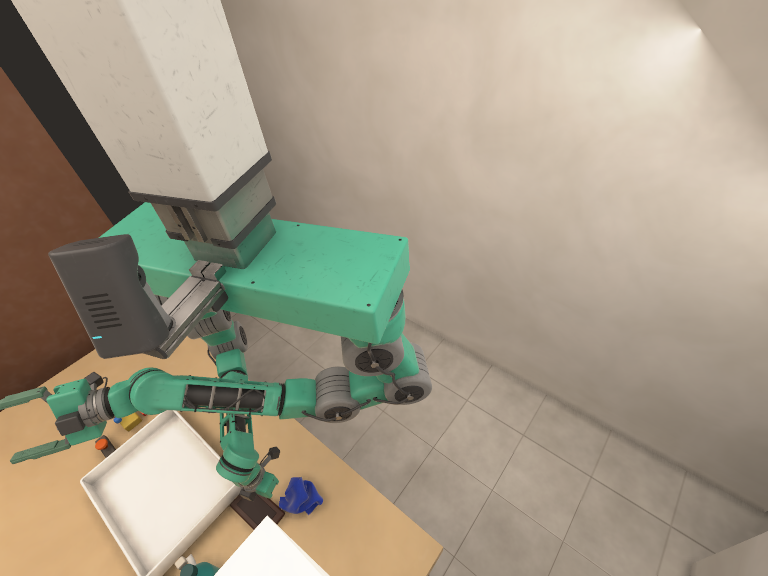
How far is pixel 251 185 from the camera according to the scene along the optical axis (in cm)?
61.0

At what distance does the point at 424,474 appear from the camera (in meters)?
2.002

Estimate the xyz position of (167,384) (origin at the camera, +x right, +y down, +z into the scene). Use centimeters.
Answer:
(-42.8, 19.1, 76.8)

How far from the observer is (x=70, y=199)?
4.982 feet

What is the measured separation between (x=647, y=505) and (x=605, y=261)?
4.003 feet

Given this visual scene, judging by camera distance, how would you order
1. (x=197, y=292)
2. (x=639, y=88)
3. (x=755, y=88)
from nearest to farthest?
(x=197, y=292) → (x=755, y=88) → (x=639, y=88)

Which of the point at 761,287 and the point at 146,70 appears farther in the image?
the point at 761,287

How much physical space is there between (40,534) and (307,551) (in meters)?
0.829

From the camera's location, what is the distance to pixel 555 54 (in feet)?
3.954

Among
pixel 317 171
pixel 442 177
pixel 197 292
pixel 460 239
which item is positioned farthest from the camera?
pixel 317 171

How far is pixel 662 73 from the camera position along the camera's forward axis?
106.9 cm

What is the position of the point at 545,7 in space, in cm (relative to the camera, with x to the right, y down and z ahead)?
(47.8, -83.1, 115.0)

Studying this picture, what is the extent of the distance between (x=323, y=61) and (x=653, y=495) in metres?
2.581

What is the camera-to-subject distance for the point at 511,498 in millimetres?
1889

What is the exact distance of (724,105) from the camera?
1028 mm

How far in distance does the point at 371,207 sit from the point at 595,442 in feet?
5.763

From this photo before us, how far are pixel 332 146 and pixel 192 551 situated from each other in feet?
6.152

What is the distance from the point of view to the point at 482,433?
2126 millimetres

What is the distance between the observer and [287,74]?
6.678 ft

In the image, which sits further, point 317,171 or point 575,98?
point 317,171

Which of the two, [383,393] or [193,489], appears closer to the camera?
[383,393]

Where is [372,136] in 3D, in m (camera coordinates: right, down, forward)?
(-0.057, -0.746, 1.911)

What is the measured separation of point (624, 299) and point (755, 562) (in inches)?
36.53
